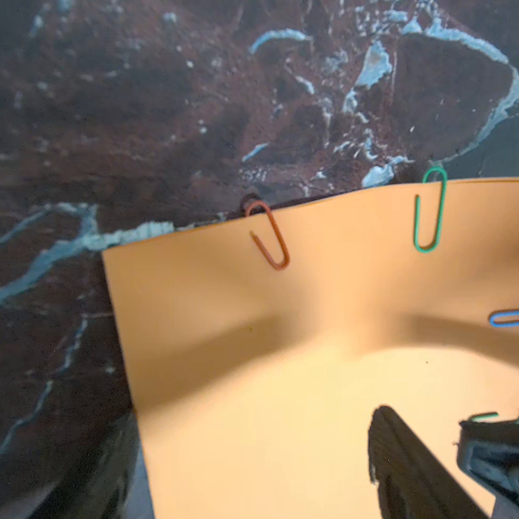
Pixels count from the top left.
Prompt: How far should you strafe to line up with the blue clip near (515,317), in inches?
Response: Just about 4.1 inches right.

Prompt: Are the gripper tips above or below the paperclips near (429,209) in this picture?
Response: The gripper tips appear below the paperclips near (429,209) in the picture.

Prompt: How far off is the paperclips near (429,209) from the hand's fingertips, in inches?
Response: 3.4 inches from the fingertips.

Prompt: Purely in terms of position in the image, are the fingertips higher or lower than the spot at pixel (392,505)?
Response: The fingertips are higher in the image.

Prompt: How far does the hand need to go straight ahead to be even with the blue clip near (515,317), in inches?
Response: About 1.9 inches.

